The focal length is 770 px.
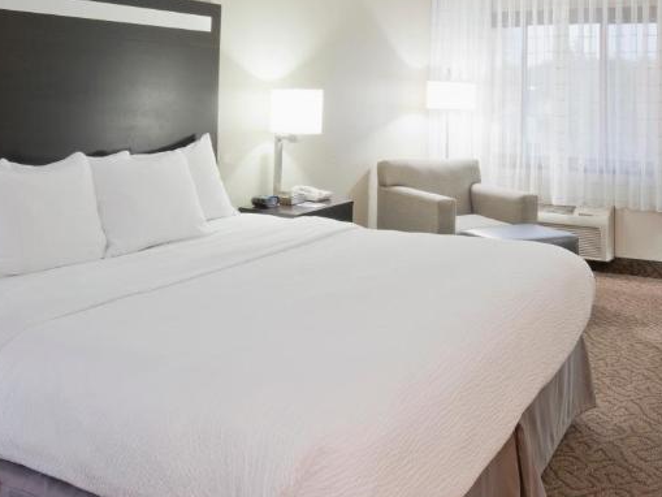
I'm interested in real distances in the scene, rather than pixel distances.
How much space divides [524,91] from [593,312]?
7.41 feet

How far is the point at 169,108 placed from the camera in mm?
4192

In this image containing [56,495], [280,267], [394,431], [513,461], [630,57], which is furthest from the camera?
[630,57]

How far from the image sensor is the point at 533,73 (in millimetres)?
6562

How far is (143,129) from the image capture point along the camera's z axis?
4049 millimetres

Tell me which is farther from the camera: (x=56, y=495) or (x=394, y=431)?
(x=56, y=495)

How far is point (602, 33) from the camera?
6.23m

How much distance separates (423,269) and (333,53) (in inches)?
123

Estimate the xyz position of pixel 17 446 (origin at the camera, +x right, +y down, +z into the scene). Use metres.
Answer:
(-0.76, 0.49, 1.96)

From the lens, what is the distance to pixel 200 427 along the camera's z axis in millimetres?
1622

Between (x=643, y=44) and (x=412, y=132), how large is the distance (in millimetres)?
2043

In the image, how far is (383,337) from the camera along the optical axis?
202 cm

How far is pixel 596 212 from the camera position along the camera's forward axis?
6.40 meters

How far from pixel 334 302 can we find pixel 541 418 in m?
0.95

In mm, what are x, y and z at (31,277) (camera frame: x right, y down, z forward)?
(-1040, 108, 2840)

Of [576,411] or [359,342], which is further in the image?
[576,411]

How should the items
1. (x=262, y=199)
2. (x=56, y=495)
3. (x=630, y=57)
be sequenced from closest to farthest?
(x=56, y=495) < (x=262, y=199) < (x=630, y=57)

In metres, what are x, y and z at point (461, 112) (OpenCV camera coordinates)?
(1.18, -1.22, 6.89)

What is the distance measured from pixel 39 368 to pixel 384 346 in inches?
33.2

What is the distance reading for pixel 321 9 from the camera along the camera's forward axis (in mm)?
5461

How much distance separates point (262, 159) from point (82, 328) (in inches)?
117

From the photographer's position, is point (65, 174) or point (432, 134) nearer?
point (65, 174)

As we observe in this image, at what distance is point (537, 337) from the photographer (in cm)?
246
